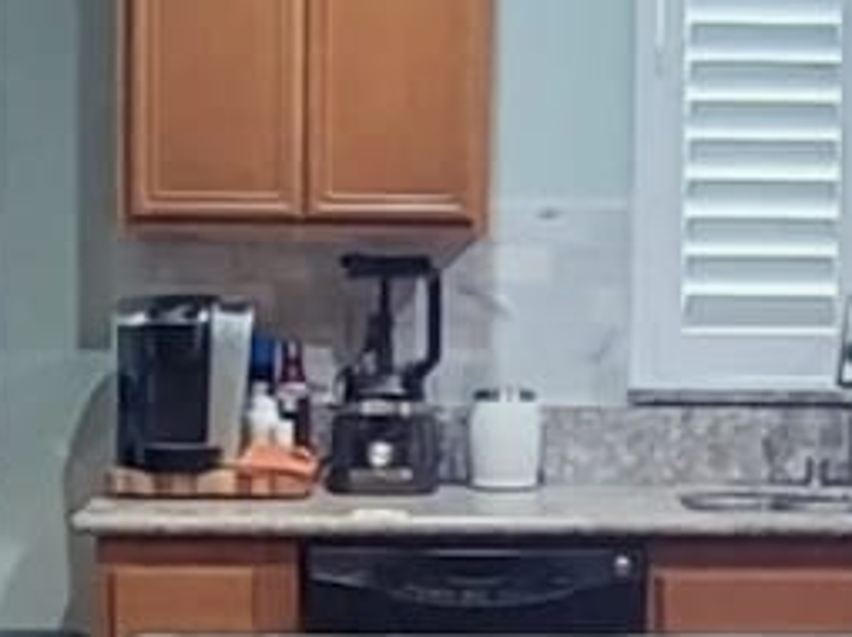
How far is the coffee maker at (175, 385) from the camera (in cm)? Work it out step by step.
Edge pixels: (182, 294), (182, 475)
Physical size ≈ 32.2 cm
Apparent size = 475 - 294 = 181 px
Focal length ≈ 3390 px
Depth = focal length * physical size / apparent size = 3390 * 32.2 / 181 = 603.1 cm
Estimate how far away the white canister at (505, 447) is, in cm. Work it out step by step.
Edge pixels: (504, 388), (504, 493)
Physical size ≈ 19.6 cm
Apparent size = 493 - 388 = 105 px
Depth = focal length * physical size / apparent size = 3390 * 19.6 / 105 = 632.8 cm
